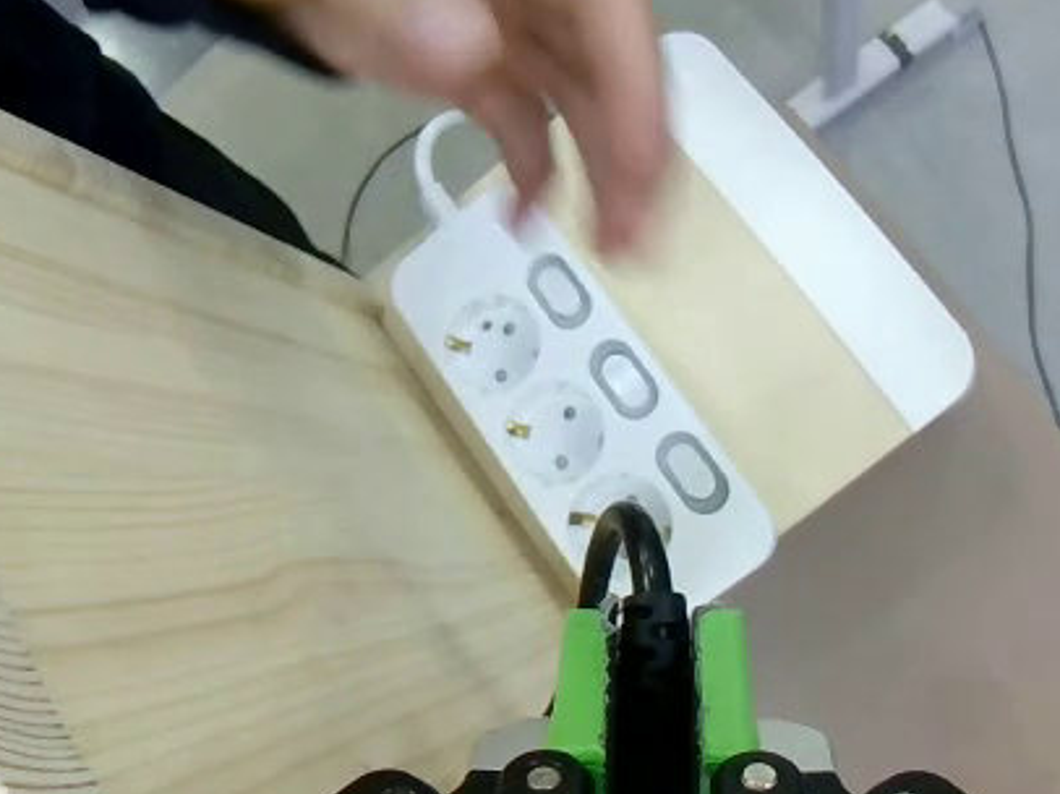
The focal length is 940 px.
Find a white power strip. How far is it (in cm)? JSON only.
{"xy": [539, 356], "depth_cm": 35.2}
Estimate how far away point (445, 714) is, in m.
0.223
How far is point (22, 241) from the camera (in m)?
0.182
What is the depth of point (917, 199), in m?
1.284
